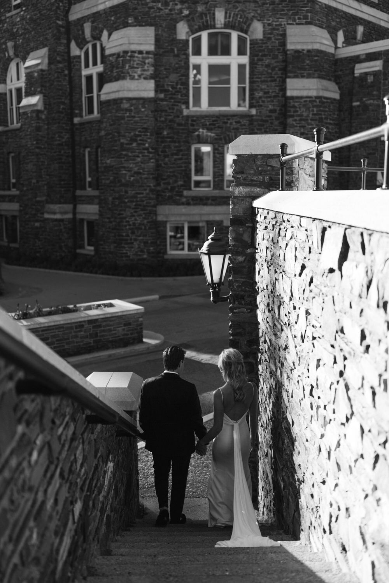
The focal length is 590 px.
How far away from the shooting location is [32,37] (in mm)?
26047

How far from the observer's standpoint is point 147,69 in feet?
71.0

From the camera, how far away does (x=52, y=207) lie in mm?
25547

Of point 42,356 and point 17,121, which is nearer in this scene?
point 42,356

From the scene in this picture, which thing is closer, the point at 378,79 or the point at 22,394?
the point at 22,394

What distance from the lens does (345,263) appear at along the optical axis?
10.1 ft

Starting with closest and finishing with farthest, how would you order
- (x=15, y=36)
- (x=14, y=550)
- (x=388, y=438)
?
(x=14, y=550)
(x=388, y=438)
(x=15, y=36)

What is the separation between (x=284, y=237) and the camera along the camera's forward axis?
16.6 feet

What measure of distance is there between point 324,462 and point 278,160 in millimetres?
4269

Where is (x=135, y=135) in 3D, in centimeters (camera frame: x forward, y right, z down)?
(2197, -220, -581)

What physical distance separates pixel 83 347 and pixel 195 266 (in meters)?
10.9

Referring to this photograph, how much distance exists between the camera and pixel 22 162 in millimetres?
26906

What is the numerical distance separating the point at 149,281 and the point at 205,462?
13.8 m

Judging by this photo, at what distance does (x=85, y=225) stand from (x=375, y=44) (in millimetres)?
13402

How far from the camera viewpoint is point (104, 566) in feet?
11.0

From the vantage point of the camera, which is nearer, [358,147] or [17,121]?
[358,147]

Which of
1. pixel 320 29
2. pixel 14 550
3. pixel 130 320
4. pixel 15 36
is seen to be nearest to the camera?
pixel 14 550

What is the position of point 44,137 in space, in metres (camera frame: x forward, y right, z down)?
(25.72, -6.50, -6.72)

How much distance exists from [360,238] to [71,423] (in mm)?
1710

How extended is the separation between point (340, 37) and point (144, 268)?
11.5m

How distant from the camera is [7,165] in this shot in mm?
29531

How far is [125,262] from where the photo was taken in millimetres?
22438

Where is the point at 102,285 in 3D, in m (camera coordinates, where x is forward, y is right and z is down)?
(20.06, -3.11, -0.20)
